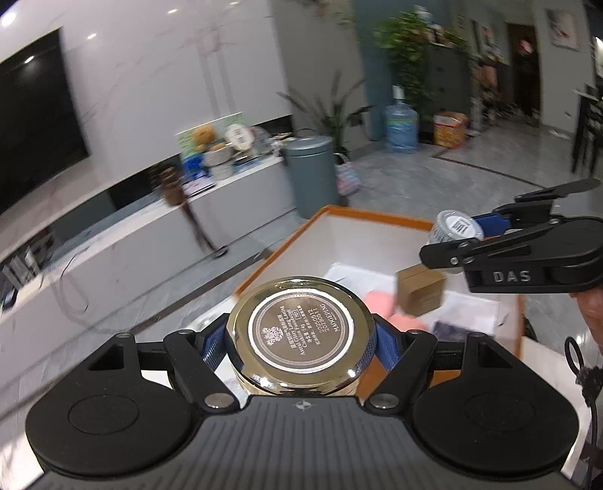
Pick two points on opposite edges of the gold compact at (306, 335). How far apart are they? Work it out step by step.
Real span ~ 6.3 cm
Edges: (228, 333), (376, 338)
Apparent span = sqrt((376 - 228)**2 + (338 - 333)**2) = 148 px
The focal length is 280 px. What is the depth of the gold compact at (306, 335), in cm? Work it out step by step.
Depth = focal length * real span / apparent span = 280 * 6.3 / 148 = 11.9 cm
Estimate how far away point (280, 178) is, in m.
1.463
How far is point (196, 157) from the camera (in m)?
1.345
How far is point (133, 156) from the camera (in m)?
1.158
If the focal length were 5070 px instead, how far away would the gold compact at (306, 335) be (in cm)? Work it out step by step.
Depth = focal length * real span / apparent span = 5070 * 6.3 / 148 = 215.8 cm
